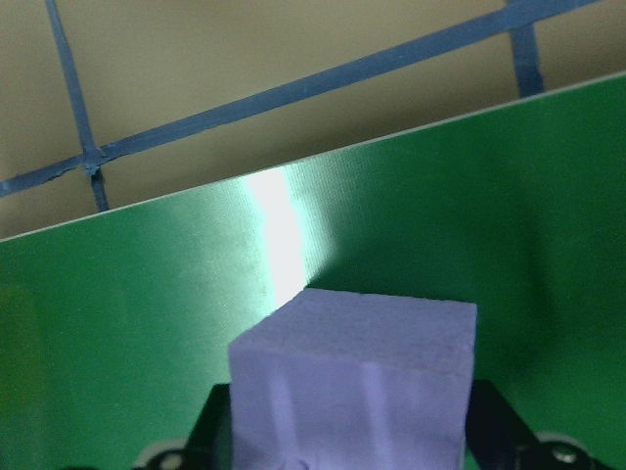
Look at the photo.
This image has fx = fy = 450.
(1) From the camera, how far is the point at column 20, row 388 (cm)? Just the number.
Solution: 23.3
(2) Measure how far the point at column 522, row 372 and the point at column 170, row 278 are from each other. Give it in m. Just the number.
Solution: 0.141
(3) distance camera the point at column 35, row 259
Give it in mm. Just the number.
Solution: 216
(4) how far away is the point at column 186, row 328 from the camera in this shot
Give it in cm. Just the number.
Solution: 19.5
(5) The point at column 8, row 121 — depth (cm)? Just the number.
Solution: 30.0
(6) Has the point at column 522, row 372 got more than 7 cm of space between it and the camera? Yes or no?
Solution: yes
